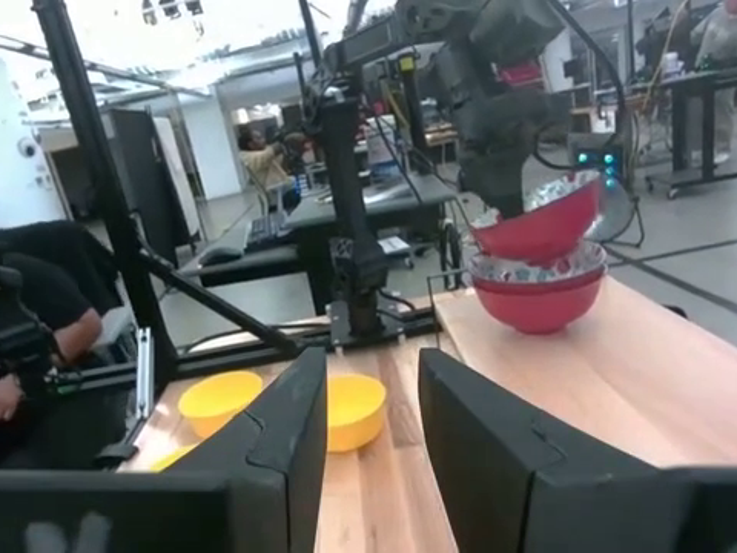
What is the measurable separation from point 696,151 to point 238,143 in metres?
4.118

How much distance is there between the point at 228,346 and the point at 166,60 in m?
4.605

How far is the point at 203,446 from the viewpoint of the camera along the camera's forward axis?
0.208ft

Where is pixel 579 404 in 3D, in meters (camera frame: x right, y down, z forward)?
(0.148, 0.091, 0.364)

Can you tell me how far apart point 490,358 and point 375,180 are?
1253 millimetres

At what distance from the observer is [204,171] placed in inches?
193.96

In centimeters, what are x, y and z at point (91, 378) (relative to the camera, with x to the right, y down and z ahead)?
(-50.6, 18.6, 86.2)

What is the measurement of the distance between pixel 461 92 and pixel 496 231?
0.158m

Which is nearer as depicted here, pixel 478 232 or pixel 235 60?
pixel 478 232

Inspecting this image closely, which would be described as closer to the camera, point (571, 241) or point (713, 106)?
point (571, 241)

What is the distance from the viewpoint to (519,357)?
44.3cm

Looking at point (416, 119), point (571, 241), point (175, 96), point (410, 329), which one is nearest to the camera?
point (571, 241)

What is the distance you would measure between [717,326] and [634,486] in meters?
2.911

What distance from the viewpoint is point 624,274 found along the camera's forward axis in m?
3.186

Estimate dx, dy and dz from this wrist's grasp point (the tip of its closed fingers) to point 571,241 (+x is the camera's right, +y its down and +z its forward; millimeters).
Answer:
(168, -48, 322)

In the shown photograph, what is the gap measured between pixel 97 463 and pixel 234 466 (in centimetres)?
71.4

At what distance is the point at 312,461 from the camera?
0.258 feet

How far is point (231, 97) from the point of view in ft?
15.932

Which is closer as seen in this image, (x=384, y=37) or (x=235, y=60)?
(x=384, y=37)

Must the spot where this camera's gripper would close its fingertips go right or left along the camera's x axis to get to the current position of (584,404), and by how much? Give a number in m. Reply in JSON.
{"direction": "right", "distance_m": 0.150}

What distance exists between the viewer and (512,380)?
408 mm

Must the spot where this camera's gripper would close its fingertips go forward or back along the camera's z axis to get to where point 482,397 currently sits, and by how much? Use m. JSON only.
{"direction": "back", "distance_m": 0.028}

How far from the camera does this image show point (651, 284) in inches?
117.39

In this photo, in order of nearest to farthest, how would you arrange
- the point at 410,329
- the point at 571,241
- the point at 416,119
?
the point at 571,241 → the point at 410,329 → the point at 416,119

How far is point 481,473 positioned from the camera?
0.246 feet

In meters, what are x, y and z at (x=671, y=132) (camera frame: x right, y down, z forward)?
(2.561, -1.220, 4.450)

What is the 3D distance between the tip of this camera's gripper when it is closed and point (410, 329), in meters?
0.759
